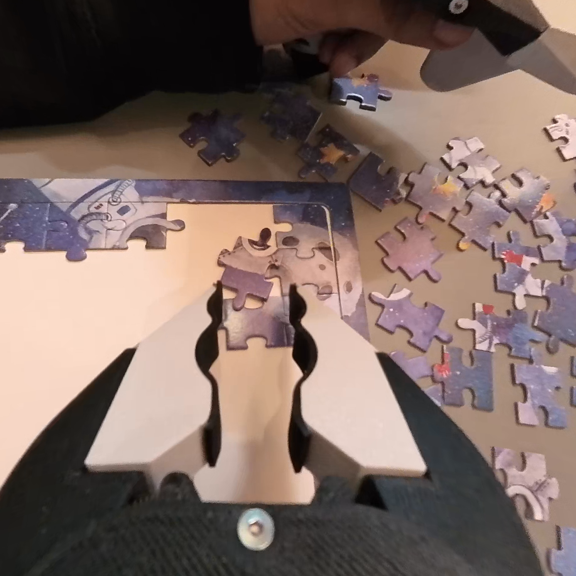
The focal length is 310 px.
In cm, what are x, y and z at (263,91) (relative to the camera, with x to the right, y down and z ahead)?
(-1.7, -12.4, 21.0)

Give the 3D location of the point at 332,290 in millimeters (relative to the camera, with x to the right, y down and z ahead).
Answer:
(24, 3, 176)

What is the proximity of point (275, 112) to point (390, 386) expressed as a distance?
18.7 cm

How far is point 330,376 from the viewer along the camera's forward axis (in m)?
0.08

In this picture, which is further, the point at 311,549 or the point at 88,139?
the point at 88,139

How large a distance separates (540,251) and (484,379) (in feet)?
0.30

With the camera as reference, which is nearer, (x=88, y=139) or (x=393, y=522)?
(x=393, y=522)

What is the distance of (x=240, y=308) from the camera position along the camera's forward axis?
0.16 metres

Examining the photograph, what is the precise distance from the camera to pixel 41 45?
0.15 m

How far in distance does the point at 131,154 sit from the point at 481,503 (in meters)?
0.21

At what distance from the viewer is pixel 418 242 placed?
19.4 centimetres

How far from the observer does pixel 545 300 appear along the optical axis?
0.653ft

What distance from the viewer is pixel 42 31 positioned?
0.15m

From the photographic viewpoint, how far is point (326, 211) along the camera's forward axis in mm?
190

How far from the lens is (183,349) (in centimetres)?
8.9

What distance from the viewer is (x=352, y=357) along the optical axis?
0.09 meters

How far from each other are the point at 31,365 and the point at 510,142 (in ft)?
1.03

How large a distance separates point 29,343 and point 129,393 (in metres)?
0.11

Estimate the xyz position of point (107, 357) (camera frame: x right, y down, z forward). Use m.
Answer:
(-0.089, 0.035, 0.143)

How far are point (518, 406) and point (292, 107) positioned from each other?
0.22 m
